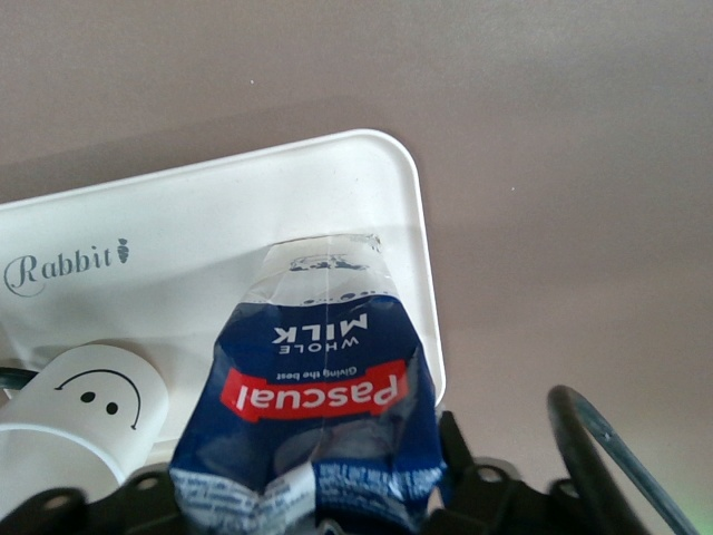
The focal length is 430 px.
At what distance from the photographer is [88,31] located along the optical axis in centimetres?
23.2

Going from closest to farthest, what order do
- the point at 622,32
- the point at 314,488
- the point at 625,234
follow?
the point at 314,488
the point at 622,32
the point at 625,234

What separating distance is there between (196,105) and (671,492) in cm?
50.6

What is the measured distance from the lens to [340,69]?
0.25 metres

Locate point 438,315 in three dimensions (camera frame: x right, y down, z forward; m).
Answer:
(0.057, 0.034, 0.310)

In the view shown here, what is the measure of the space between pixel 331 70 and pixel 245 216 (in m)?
0.10

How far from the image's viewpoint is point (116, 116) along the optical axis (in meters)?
0.25

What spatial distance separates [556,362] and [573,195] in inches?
5.16

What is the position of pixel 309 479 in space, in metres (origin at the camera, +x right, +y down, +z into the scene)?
(-0.011, 0.047, 0.095)

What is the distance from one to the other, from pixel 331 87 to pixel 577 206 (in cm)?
17.7

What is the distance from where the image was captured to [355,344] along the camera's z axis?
13.8 centimetres

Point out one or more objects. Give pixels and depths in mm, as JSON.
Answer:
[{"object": "smiley cup", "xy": [96, 407], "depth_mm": 252}, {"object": "tray", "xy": [222, 241], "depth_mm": 275}, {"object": "dented milk carton", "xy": [316, 367], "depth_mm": 129}]

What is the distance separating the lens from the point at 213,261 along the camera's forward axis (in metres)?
0.28

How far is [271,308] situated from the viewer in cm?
16.1

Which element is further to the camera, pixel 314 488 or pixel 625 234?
pixel 625 234

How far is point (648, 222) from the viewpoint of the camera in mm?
292

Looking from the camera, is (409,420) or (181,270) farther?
(181,270)

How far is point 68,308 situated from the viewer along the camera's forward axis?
0.29 metres
